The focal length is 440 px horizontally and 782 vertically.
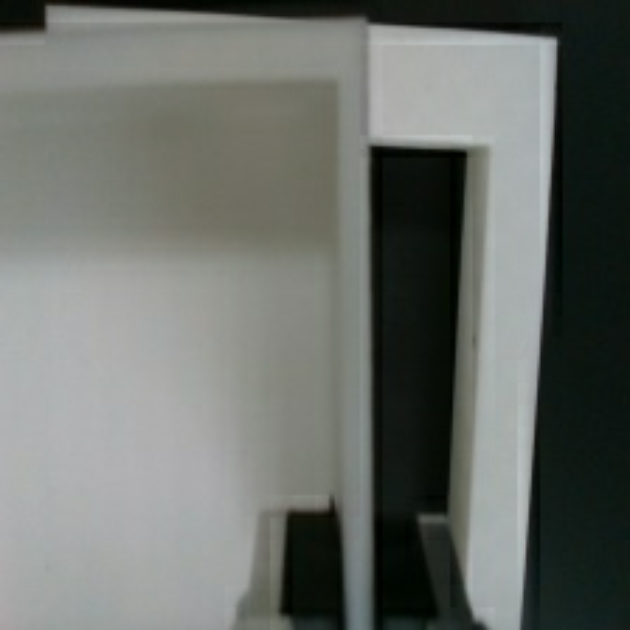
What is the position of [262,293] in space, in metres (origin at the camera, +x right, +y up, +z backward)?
(-0.017, 0.003, -0.133)

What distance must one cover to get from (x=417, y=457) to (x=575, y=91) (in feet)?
0.329

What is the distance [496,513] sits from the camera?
0.155 meters

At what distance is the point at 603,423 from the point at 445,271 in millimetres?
73

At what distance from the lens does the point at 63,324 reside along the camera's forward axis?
136mm

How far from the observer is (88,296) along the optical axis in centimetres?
13.4

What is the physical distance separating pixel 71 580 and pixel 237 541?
55 millimetres

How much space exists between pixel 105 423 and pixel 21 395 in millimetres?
27

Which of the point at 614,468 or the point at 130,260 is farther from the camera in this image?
the point at 614,468

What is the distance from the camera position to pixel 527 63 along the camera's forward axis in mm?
142

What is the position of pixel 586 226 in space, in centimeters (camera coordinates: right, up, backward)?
(10.4, 1.8, -17.4)

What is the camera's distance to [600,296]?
17.6 cm

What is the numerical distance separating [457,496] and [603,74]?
10.6 centimetres

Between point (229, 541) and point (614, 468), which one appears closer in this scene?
point (229, 541)

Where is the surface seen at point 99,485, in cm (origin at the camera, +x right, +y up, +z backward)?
(-6.9, -3.1, -14.0)

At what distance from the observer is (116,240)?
13.3 centimetres

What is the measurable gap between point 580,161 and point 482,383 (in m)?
0.068

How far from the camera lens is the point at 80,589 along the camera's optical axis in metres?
0.143

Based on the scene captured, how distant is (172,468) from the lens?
0.139 m

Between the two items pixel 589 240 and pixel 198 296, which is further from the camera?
pixel 589 240

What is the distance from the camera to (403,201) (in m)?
0.178
